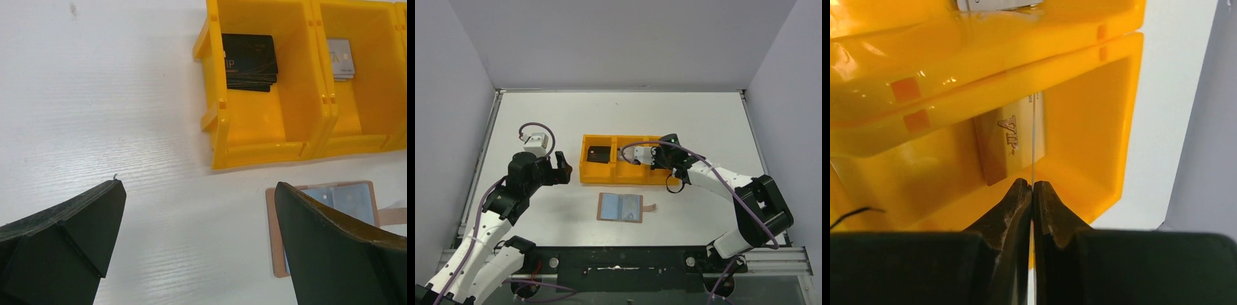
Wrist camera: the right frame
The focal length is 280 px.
In this image, the depth of the gold card at (1007, 143) is roughly 209 millimetres.
In this image, the depth of the spot at pixel (1151, 114) is roughly 354 millimetres.
In this image, the depth of the spot at pixel (1126, 17) is roughly 130 millimetres.
In this image, the depth of the spot at pixel (838, 110) is roughly 71 millimetres.
In this image, the depth of the spot at pixel (878, 132) is roughly 78 millimetres.
In this image, the depth of the spot at pixel (849, 128) is roughly 73 millimetres.
The depth of the spot at pixel (1064, 292) is 38 millimetres.
The 3D distance between the spot at pixel (878, 132) and the gold card at (1007, 143) comes to 133 millimetres.
